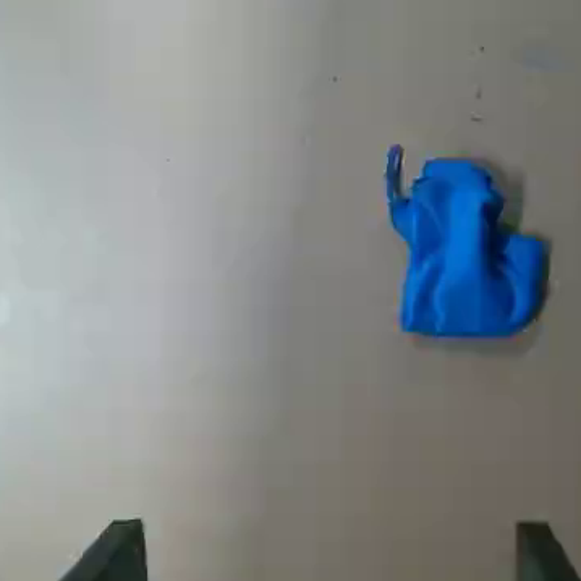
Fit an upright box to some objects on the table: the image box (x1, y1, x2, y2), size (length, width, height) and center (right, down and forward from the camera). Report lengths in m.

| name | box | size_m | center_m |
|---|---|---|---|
| blue cloth pouch | [385, 146, 547, 337] | [0.155, 0.124, 0.036] | [0.145, -0.038, 0.502] |

